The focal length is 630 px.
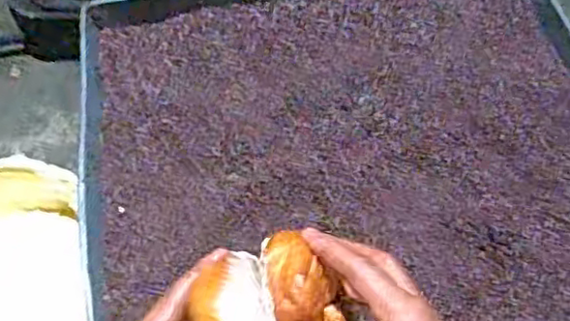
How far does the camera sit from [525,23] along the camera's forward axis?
65.1cm

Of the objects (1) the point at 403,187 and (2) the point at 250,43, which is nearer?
(1) the point at 403,187

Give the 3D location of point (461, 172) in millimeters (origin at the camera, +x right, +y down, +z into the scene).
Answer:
(169, 12, 585)

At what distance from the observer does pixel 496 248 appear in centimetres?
54.5

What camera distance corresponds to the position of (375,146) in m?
0.596

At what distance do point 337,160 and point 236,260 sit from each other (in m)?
0.228

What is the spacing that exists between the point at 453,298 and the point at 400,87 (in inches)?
8.82

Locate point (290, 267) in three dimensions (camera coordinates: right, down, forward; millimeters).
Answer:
(5, 62, 368)

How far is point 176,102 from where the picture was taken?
0.644 meters

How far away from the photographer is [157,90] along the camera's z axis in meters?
0.650

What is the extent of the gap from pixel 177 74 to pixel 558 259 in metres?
0.408

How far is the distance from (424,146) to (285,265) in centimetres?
27.4

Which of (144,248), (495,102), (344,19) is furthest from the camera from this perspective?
(344,19)

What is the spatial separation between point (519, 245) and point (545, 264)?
0.028m

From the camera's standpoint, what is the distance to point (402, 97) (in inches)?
24.78

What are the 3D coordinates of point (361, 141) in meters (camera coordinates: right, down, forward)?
(0.075, -0.018, 0.600)

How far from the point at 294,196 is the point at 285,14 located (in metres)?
0.219

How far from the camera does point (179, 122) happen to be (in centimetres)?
63.2

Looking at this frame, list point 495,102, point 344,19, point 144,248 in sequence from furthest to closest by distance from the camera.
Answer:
point 344,19, point 495,102, point 144,248

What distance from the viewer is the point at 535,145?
0.584m

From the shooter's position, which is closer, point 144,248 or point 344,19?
point 144,248

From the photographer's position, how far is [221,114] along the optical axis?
63.6 cm

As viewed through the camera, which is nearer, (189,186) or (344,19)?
(189,186)
